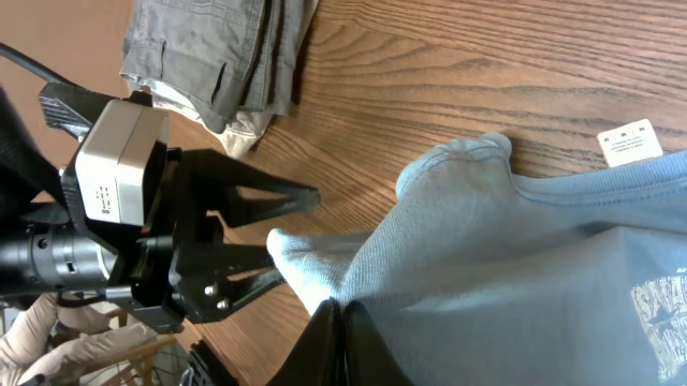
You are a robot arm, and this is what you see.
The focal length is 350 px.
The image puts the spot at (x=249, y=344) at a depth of 0.466 m.
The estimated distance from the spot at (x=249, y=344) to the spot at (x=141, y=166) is 0.392 m.
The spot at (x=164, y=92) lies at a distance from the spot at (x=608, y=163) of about 0.470 m.
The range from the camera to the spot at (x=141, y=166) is 0.142 m.
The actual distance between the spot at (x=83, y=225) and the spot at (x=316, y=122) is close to 0.239 m.
